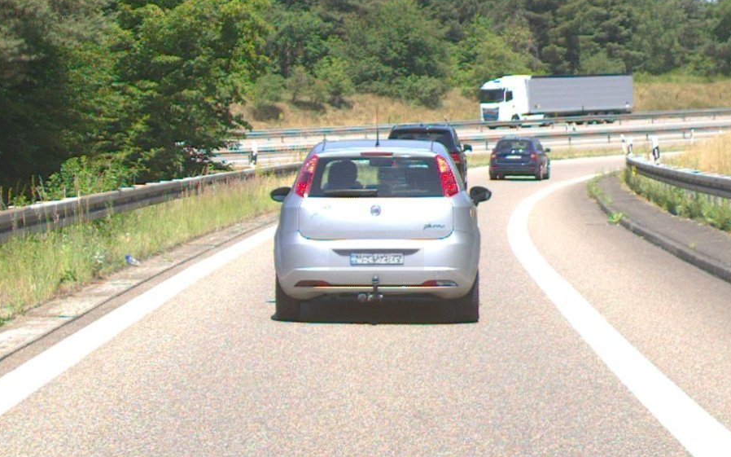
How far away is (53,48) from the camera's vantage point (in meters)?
50.3

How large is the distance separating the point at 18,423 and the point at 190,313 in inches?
343

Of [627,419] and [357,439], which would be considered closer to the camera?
[357,439]

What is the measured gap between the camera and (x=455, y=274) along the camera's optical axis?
831 inches

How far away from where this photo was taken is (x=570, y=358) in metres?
19.1

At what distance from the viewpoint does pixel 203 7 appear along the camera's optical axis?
61.7 m

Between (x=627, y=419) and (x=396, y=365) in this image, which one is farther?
(x=396, y=365)

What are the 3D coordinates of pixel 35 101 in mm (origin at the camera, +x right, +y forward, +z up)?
(-6236, 52656, 2375)

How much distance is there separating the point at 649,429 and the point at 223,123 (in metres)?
53.6

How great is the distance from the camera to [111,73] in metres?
54.9

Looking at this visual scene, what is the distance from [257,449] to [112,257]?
14658mm

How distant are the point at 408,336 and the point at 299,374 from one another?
3.29 meters

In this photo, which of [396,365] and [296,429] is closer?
[296,429]

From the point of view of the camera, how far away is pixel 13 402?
15.5 meters

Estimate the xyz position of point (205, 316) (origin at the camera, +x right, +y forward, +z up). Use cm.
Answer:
(-131, 2281, -71)

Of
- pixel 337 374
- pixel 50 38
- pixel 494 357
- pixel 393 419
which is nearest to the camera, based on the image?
pixel 393 419

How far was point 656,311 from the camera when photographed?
23952 millimetres

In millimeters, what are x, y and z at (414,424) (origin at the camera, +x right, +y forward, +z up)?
(259, 14632, -1019)

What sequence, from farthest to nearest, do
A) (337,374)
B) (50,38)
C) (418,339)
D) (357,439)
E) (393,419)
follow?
1. (50,38)
2. (418,339)
3. (337,374)
4. (393,419)
5. (357,439)

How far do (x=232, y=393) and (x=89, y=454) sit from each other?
3.28 metres

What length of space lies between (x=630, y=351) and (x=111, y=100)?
119 ft

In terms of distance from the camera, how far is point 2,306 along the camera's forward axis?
23990 mm

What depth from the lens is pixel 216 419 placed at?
48.3ft
